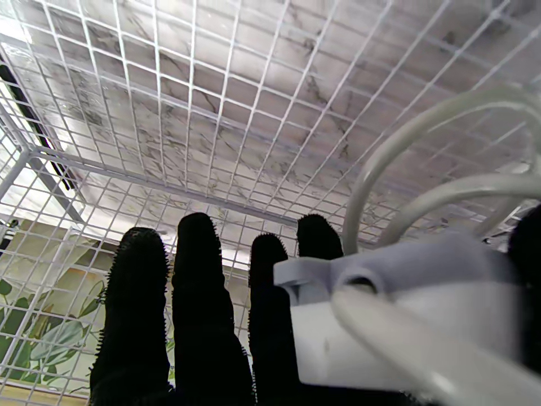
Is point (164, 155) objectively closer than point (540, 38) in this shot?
No

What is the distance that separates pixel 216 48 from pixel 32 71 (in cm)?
11.7

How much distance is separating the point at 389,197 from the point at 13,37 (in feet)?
0.759

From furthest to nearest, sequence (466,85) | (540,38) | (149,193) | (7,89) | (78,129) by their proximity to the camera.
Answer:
(149,193) > (78,129) > (7,89) > (466,85) > (540,38)

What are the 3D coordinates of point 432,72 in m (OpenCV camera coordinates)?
(0.067, -0.054, 0.123)

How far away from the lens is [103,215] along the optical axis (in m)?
0.376

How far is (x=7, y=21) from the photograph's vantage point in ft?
0.489

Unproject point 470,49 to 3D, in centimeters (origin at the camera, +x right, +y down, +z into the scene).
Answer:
(7.5, -5.8, 11.2)

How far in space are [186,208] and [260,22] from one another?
21.8 cm

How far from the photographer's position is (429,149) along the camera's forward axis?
163 millimetres

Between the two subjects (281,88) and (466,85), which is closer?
(466,85)

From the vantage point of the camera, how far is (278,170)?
0.213m

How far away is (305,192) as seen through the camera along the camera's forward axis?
0.230m

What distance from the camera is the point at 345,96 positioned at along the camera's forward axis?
14.4 cm

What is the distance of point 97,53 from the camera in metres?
0.155

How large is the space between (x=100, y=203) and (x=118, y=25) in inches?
9.92

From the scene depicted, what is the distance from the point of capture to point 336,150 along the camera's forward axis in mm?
182
